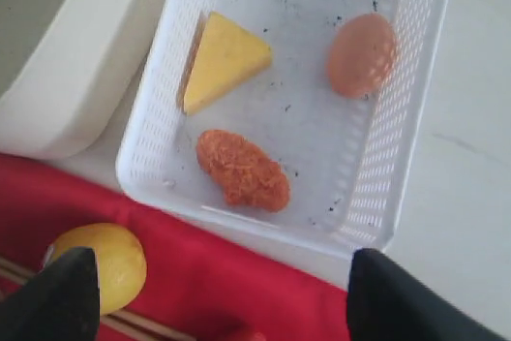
The estimated width of the egg at (362,52) is 4 centimetres.
In camera coordinates, the yellow triangular cheese wedge at (230,54) has a depth of 31 centimetres.
The depth of the egg at (362,52) is 30 centimetres.
